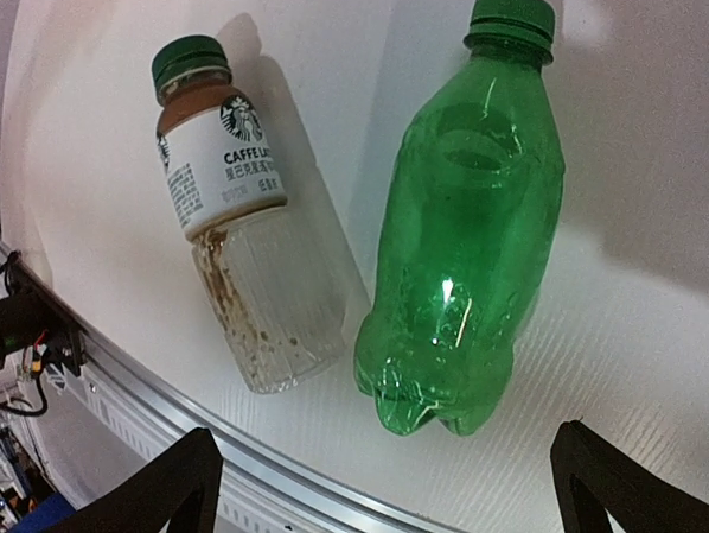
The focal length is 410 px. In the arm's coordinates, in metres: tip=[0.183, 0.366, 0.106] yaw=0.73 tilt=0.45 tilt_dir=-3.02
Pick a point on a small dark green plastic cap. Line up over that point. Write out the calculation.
Small dark green plastic cap: at (510, 13)
Where the gripper would land: (427, 385)
Error right in the image: about 0.025 m
Error up in the image: about 0.122 m
Image right, in the arm's axes = (cos(yaw), sin(yaw)) = (cos(0.73), sin(0.73)) = (0.745, 0.667)
Image up, in the arm's axes = (-sin(yaw), cos(yaw)) = (-0.667, 0.745)
Move = error right * image right + error up * image up = 0.025 * (0.745, 0.667) + 0.122 * (-0.667, 0.745) = (-0.063, 0.108) m
Target = tip + move = (0.183, 0.366) + (-0.063, 0.108) = (0.120, 0.474) m
Length of the move = sqrt((-0.063)^2 + 0.108^2) = 0.125 m
Lined up to begin with (within 0.02 m)? 0.125 >= 0.02, so no
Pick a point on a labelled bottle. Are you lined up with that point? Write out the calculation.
Labelled bottle: at (278, 302)
Where the gripper would land: (427, 385)
Error right in the image: about -0.068 m
Error up in the image: about 0.018 m
Image right, in the arm's axes = (cos(yaw), sin(yaw)) = (cos(0.73), sin(0.73)) = (0.745, 0.667)
Image up, in the arm's axes = (-sin(yaw), cos(yaw)) = (-0.667, 0.745)
Move = error right * image right + error up * image up = -0.068 * (0.745, 0.667) + 0.018 * (-0.667, 0.745) = (-0.063, -0.032) m
Target = tip + move = (0.183, 0.366) + (-0.063, -0.032) = (0.120, 0.334) m
Length of the move = sqrt((-0.063)^2 + (-0.032)^2) = 0.071 m
Lined up (within 0.02 m)? 0.071 >= 0.02, so no
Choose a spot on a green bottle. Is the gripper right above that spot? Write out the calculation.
Green bottle: at (478, 177)
Where the gripper would land: (427, 385)
Error right in the image: about 0.014 m
Error up in the image: about 0.067 m
Image right, in the arm's axes = (cos(yaw), sin(yaw)) = (cos(0.73), sin(0.73)) = (0.745, 0.667)
Image up, in the arm's axes = (-sin(yaw), cos(yaw)) = (-0.667, 0.745)
Move = error right * image right + error up * image up = 0.014 * (0.745, 0.667) + 0.067 * (-0.667, 0.745) = (-0.034, 0.059) m
Target = tip + move = (0.183, 0.366) + (-0.034, 0.059) = (0.149, 0.425) m
Length of the move = sqrt((-0.034)^2 + 0.059^2) = 0.068 m
Lined up (within 0.02 m)? 0.068 >= 0.02, so no
